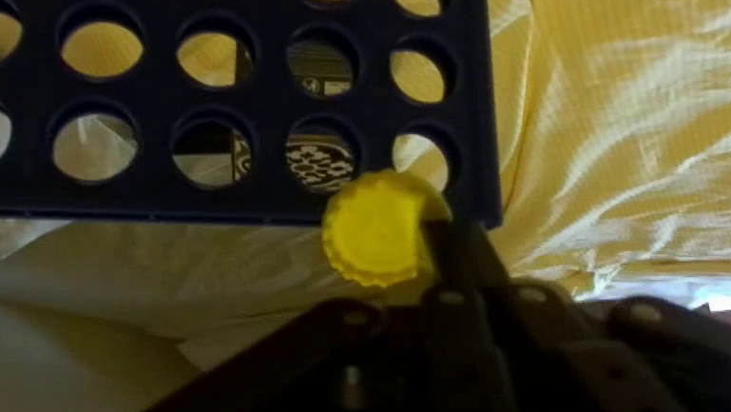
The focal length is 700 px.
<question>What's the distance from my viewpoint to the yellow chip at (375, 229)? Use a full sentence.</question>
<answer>The estimated depth of the yellow chip at (375, 229) from the camera is 0.171 m.</answer>
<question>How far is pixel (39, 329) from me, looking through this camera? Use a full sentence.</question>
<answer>The range from the camera to pixel (39, 329) is 1.457 m.</answer>
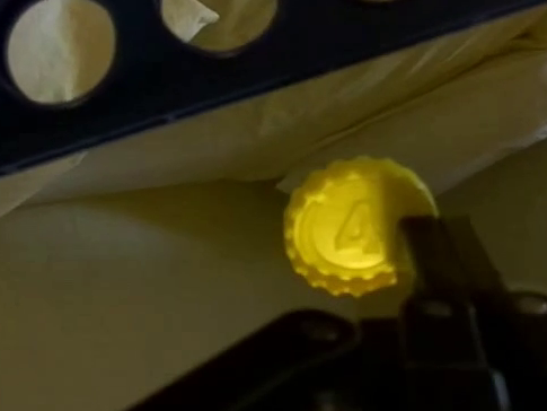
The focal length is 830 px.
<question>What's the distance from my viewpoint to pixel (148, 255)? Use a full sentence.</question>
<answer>The estimated depth of pixel (148, 255) from the camera is 1.574 m.</answer>
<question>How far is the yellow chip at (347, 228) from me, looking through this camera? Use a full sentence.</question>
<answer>The range from the camera to the yellow chip at (347, 228) is 0.172 m.</answer>
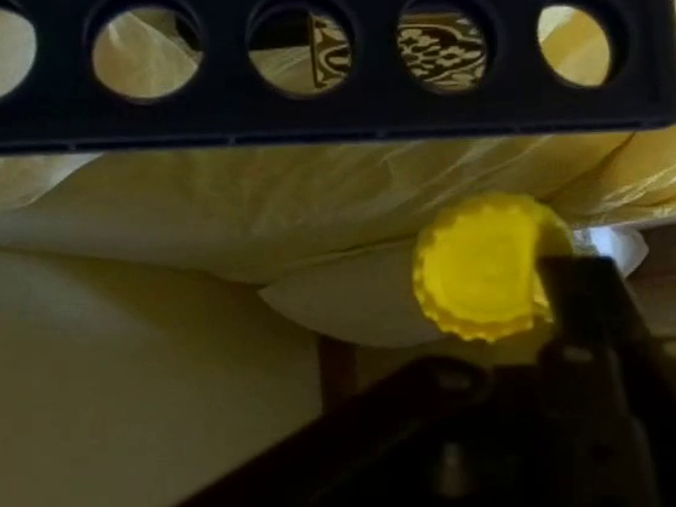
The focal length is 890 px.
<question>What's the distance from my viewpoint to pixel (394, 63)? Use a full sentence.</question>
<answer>The estimated depth of pixel (394, 63) from the camera is 0.207 m.</answer>
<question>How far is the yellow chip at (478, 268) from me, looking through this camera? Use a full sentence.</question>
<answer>The range from the camera to the yellow chip at (478, 268) is 0.170 m.</answer>
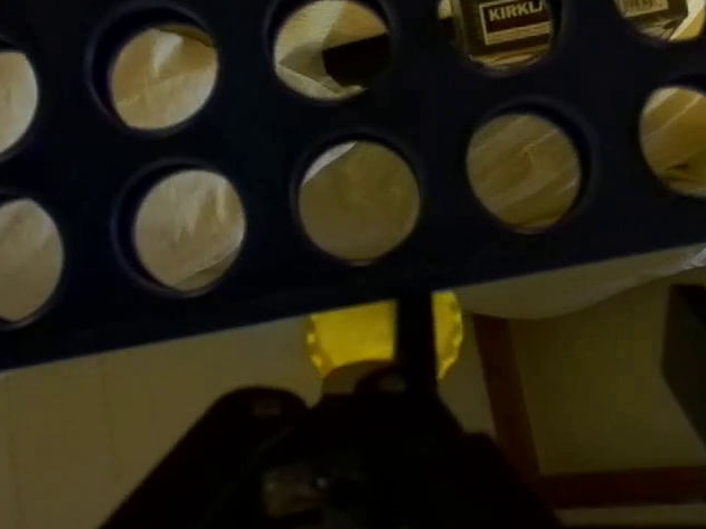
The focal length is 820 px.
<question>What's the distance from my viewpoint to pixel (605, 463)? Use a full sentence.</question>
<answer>The estimated depth of pixel (605, 463) from the camera is 1.885 m.</answer>
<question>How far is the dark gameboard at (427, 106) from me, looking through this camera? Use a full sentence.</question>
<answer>The range from the camera to the dark gameboard at (427, 106) is 0.164 m.</answer>
